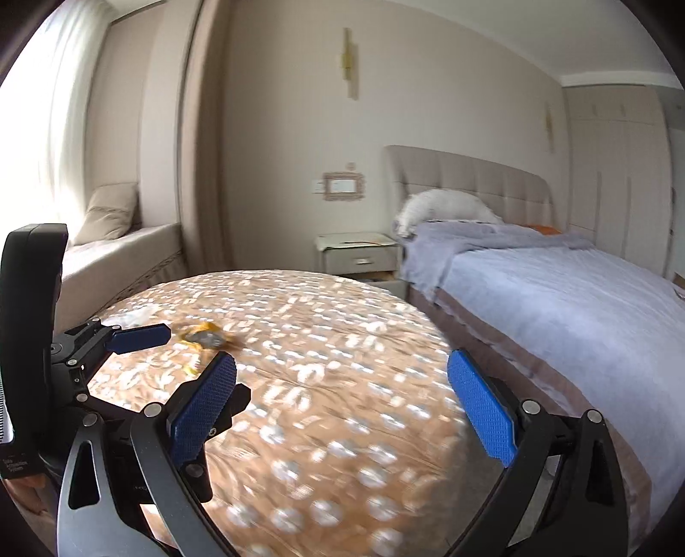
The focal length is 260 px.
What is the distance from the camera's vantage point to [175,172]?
3.468 feet

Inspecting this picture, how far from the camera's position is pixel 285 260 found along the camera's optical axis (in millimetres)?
1749

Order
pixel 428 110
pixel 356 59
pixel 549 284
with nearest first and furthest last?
pixel 549 284 < pixel 356 59 < pixel 428 110

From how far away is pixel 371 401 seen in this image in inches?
10.91

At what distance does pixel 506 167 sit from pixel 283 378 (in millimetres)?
2394

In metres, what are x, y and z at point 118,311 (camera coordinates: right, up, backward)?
(-0.536, -0.072, -0.458)

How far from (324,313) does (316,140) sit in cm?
144.4

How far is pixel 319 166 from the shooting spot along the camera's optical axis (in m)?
1.60

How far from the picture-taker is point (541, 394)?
22.67 inches

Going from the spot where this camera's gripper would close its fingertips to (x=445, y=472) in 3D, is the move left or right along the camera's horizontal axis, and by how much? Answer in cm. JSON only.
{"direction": "right", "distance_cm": 9.3}

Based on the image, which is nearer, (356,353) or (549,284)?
(356,353)

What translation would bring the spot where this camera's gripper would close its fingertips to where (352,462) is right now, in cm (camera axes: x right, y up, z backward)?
(0.8, -12.7, -6.9)

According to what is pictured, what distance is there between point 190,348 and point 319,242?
1.25 meters

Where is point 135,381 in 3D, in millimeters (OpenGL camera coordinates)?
(-291, -141, -266)

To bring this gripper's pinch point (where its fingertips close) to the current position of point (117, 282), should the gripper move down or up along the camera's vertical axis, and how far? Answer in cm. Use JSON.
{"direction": "up", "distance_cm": 3.4}

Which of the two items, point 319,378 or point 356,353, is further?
point 356,353

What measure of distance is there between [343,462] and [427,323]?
0.981ft

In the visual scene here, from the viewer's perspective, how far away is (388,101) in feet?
5.00

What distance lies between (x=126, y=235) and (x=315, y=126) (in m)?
1.30

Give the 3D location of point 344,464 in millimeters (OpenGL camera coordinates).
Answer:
(2, -164, -196)

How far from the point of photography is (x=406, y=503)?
15.1 cm

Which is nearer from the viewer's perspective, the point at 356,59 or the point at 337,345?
the point at 337,345

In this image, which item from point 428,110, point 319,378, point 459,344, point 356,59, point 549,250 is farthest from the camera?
point 428,110

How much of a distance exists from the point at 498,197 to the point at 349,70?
1520mm

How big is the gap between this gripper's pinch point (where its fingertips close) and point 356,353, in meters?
0.25

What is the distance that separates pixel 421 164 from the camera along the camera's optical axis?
1.63 m

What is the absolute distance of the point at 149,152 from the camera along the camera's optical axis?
983mm
